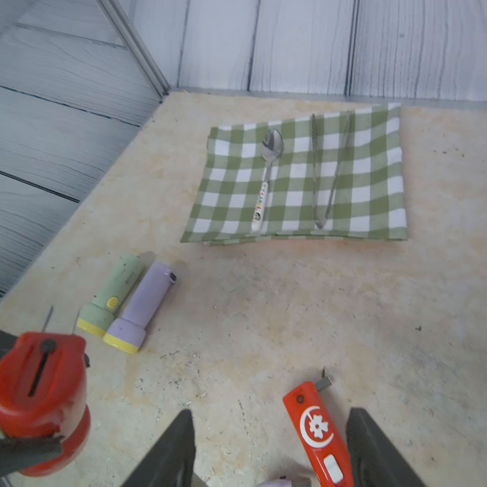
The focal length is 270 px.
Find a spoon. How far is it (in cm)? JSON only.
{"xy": [271, 143], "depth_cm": 43.0}
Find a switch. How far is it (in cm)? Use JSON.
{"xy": [328, 460], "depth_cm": 23.1}
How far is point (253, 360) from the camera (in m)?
0.322
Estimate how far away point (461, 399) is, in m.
0.249
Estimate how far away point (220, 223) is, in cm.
41.4
